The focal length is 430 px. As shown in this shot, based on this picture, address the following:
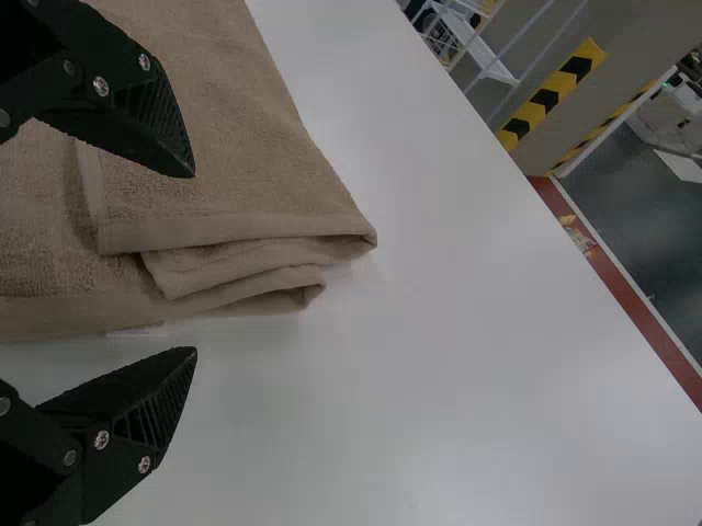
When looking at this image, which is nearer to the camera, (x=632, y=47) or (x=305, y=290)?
(x=305, y=290)

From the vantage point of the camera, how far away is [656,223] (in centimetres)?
371.6

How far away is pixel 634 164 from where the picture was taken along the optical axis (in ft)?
14.869

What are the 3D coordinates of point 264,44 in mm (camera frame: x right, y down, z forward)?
(-88, -209, 414)

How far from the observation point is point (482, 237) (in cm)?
42.0

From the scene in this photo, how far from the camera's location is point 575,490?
0.948ft

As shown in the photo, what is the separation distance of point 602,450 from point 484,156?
0.343 metres

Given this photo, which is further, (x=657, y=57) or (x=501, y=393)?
(x=657, y=57)

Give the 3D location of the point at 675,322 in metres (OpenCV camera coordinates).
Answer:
(1.997, 0.392, 2.679)

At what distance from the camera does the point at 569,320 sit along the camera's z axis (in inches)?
16.18

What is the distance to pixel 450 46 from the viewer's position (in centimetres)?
239.9

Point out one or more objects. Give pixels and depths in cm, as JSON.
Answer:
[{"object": "towel", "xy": [229, 143], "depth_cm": 29.5}]

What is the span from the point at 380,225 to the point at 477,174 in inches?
7.80

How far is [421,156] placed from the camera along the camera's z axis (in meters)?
0.452

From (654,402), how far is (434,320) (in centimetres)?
25.4

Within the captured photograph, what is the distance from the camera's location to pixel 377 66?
0.526 metres

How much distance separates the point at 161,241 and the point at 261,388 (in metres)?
0.093

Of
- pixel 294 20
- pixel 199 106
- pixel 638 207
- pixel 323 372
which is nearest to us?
pixel 323 372
